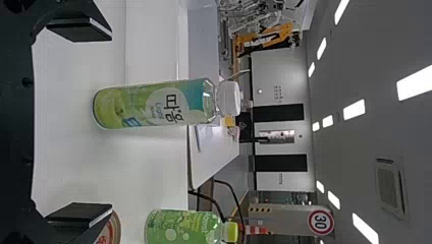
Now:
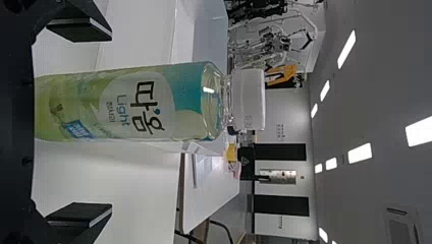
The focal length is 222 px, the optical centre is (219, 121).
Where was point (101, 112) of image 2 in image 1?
[147, 112]
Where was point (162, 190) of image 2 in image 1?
[176, 155]
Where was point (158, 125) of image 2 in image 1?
[180, 118]
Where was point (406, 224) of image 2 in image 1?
[392, 171]
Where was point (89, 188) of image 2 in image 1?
[133, 156]
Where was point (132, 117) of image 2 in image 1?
[165, 114]
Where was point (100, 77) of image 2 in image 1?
[142, 92]
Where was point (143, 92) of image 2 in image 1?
[170, 100]
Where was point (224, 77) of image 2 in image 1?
[215, 86]
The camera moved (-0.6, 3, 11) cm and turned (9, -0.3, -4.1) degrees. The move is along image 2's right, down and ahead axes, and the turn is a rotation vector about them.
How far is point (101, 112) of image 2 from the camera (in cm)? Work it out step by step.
Same point in image 1: (147, 112)
Lens distortion: small
With the camera's turn undone = (147, 112) rotated by (-9, 0.3, 4.1) degrees = (148, 142)
Parallax in x = 148 - 101 = 47 px
Pixels from centre = 148 - 219 = -71 px
Depth = (focal length * move right - pixels from centre * move ahead) / parallax = (222 * (-0.6) - (-71) * 11) / 47 = (-133.2 - (-781)) / 47 = 647.8 / 47 = 13.8 cm
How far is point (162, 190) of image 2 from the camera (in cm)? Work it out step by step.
Same point in image 1: (176, 155)
Lens distortion: small
With the camera's turn undone = (176, 155) rotated by (-9, 0.3, 4.1) degrees = (172, 188)
Parallax in x = 172 - 162 = 10 px
Pixels from centre = 172 - 219 = -47 px
Depth = (focal length * move right - pixels from centre * move ahead) / parallax = (222 * (-0.6) - (-47) * 11) / 10 = (-133.2 - (-517)) / 10 = 383.8 / 10 = 38.4 cm
